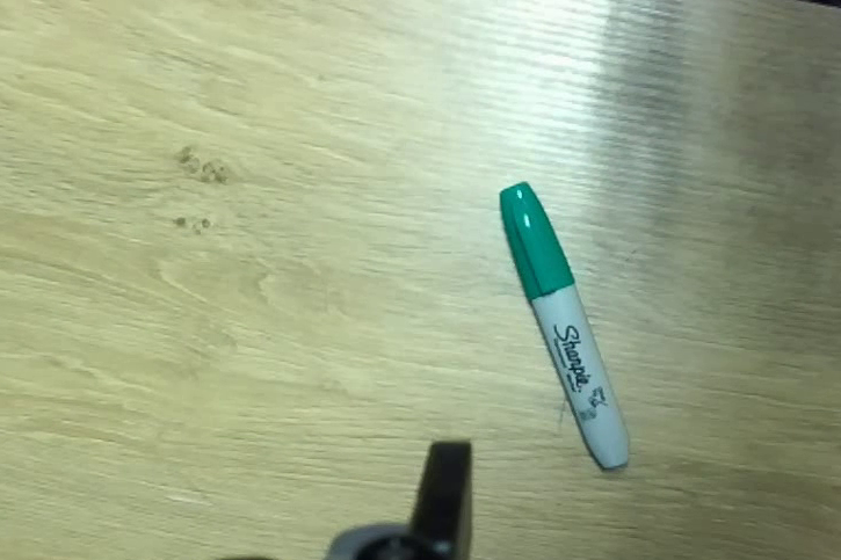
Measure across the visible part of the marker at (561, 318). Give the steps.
Physical size ≈ 13.9 cm
Opposite edges: (512, 187), (617, 467)
Apparent size = √((617 − 512)² + (467 − 187)²) = 299 px
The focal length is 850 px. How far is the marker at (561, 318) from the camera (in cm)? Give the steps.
Distance = focal length × physical size ÷ apparent size = 850 × 13.9 ÷ 299 = 39.5 cm
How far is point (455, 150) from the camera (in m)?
0.396
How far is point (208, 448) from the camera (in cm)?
42.7
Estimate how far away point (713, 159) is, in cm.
39.0
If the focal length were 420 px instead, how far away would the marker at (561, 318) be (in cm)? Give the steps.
Distance = focal length × physical size ÷ apparent size = 420 × 13.9 ÷ 299 = 19.5 cm
